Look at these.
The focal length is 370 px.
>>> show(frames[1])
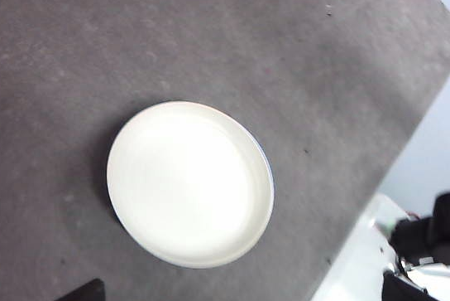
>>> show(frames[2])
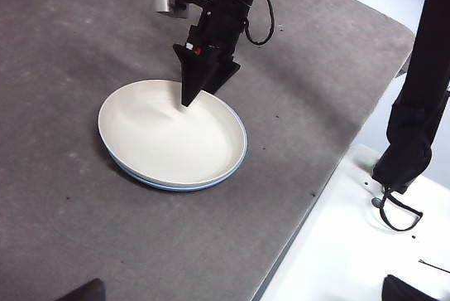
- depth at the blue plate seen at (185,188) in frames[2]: 50 centimeters
